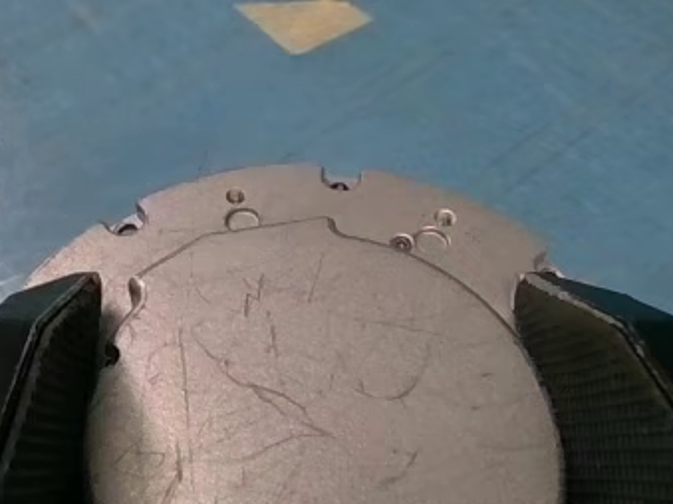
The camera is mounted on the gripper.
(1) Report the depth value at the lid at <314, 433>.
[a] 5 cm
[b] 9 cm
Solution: b
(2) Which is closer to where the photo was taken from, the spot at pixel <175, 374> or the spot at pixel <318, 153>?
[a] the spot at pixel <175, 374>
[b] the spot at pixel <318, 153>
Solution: a
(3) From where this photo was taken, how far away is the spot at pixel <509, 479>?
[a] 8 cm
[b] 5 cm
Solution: a
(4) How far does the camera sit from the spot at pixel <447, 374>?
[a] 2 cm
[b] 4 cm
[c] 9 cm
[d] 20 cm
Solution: c
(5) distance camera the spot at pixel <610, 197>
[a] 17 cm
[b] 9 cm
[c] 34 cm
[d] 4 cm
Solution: a
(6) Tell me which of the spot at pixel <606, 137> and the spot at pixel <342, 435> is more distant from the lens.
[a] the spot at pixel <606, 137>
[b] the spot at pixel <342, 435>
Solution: a
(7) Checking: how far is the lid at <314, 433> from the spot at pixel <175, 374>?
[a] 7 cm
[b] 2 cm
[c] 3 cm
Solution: b
